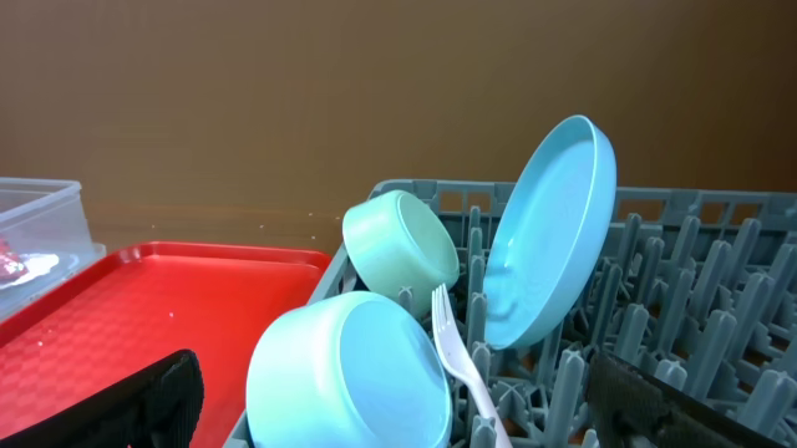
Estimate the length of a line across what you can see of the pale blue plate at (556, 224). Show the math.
Actual span ~ 15.8 cm
Opposite edges: (502, 349), (595, 126)
Apparent span = sqrt((595 - 502)**2 + (349 - 126)**2) = 242 px
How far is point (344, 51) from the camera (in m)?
0.557
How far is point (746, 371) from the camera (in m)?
0.315
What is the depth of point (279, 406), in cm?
18.3
